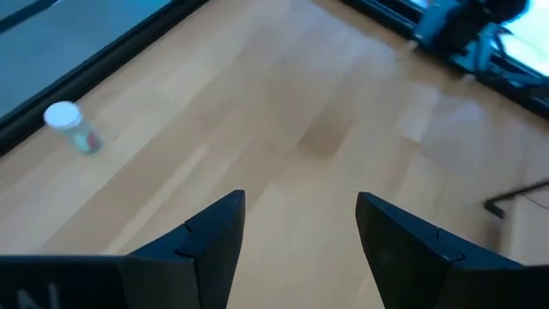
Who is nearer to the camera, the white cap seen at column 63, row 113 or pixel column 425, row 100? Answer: white cap seen at column 63, row 113
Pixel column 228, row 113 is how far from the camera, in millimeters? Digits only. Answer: 355
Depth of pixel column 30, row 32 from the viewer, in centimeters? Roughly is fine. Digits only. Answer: 130
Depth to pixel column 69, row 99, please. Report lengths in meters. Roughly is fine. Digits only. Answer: 0.32
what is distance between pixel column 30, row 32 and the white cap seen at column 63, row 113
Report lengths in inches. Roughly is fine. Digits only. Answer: 60
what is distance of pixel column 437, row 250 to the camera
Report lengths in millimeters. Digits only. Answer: 62
